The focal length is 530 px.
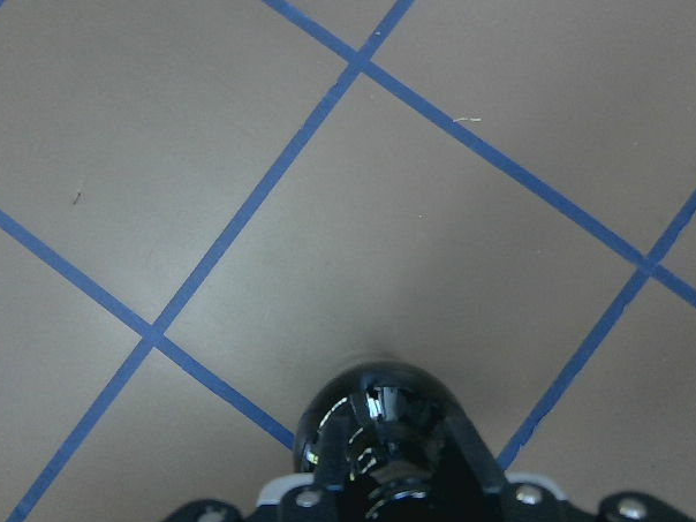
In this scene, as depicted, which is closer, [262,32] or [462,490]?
[462,490]

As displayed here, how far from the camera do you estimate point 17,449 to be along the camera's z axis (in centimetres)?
37.5

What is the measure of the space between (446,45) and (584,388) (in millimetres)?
251

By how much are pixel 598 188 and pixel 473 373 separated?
0.151 m

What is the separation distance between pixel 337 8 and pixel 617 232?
246mm

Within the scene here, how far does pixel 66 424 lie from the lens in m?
0.374

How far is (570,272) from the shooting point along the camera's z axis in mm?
355

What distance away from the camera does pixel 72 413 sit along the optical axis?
1.226ft

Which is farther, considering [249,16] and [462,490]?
[249,16]

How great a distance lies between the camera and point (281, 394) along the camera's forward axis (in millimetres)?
365

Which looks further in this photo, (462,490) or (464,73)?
(464,73)

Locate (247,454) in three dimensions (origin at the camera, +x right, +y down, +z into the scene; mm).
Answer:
(-69, 132, 365)

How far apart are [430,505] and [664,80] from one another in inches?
13.35

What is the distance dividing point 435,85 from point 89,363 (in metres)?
0.307

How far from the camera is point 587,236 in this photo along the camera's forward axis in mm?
355

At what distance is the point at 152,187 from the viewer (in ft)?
1.232

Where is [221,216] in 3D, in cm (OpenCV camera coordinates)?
(-8.8, -3.1, 37.2)

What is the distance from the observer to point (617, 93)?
14.06 inches

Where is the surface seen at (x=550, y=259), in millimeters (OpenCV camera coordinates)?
(136, -1, 356)

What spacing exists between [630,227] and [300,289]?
227 millimetres

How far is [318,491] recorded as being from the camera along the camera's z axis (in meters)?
0.116
